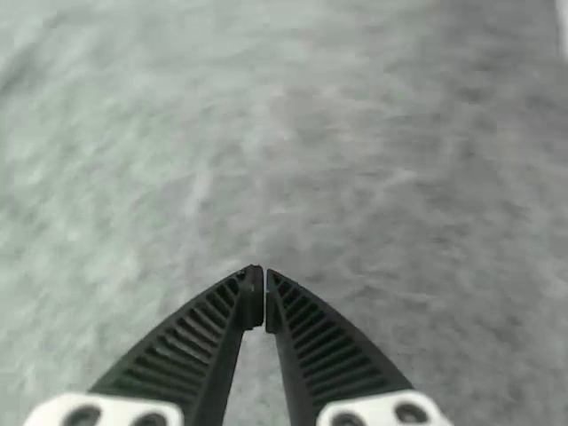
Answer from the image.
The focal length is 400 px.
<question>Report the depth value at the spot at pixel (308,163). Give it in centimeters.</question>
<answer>approx. 14.0 cm</answer>
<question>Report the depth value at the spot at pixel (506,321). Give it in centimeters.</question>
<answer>approx. 12.8 cm</answer>
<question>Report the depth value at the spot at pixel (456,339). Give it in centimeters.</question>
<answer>approx. 12.9 cm</answer>
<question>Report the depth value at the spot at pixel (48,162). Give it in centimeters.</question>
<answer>approx. 15.2 cm</answer>
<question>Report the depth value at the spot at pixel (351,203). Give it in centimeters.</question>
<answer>approx. 13.7 cm</answer>
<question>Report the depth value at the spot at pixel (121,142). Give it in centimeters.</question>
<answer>approx. 14.9 cm</answer>
